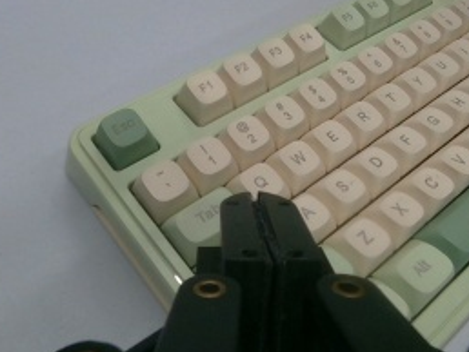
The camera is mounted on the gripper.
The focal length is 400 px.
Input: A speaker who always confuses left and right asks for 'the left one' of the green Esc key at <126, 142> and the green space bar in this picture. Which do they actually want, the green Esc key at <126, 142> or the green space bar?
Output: The green space bar
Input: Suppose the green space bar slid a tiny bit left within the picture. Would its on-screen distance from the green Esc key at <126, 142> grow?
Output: No
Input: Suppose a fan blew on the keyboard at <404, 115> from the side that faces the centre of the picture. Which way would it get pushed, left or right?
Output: Right
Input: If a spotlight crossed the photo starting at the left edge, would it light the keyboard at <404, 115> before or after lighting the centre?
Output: After
